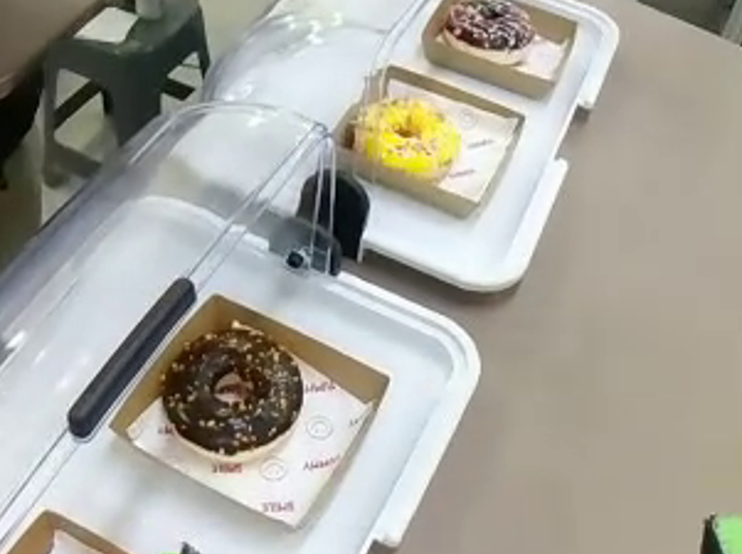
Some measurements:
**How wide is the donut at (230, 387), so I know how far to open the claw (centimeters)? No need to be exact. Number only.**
9

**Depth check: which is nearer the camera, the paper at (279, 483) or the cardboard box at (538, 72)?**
paper

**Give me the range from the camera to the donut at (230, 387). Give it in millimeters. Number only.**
579

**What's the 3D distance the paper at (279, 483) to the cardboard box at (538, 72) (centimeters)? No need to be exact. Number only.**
51

